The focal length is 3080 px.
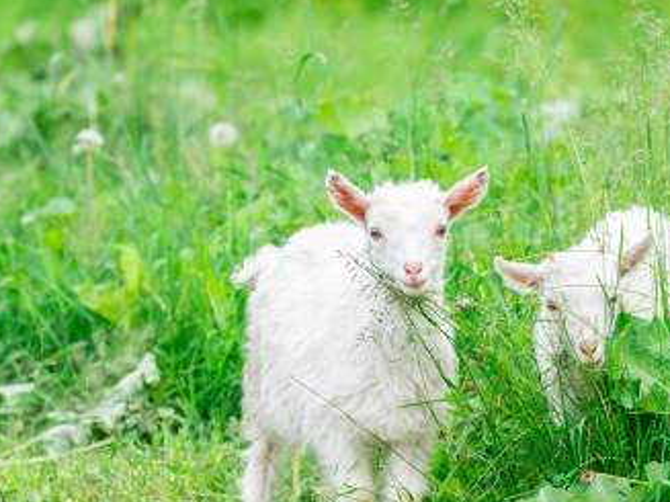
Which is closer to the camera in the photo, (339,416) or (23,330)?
(339,416)

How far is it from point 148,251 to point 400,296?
122 inches

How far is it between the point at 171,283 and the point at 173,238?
362 millimetres

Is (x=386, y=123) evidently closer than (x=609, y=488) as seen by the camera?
No

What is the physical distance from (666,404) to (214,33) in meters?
10.3

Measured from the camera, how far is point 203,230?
1051 cm

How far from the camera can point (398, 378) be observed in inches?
295

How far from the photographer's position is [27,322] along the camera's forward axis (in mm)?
10589

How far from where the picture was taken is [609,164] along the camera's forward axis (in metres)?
7.77

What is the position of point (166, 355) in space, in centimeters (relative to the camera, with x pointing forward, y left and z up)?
(991, 54, -34)

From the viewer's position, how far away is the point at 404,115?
10126mm

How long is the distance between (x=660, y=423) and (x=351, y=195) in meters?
0.98

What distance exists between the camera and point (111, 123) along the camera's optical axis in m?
12.6

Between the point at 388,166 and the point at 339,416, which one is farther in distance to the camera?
the point at 388,166

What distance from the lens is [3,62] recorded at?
1455 centimetres

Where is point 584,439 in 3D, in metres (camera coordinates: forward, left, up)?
(7.12, -0.58, -0.44)

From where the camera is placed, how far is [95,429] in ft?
31.5

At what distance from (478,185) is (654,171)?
0.44 meters

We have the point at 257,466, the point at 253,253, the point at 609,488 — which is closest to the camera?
the point at 609,488

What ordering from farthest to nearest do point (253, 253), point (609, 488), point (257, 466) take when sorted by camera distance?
point (253, 253) > point (257, 466) > point (609, 488)

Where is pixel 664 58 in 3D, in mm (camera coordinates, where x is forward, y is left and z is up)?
(7939, -853, 498)

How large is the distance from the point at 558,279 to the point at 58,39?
23.6 ft

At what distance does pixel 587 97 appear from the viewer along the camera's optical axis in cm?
951
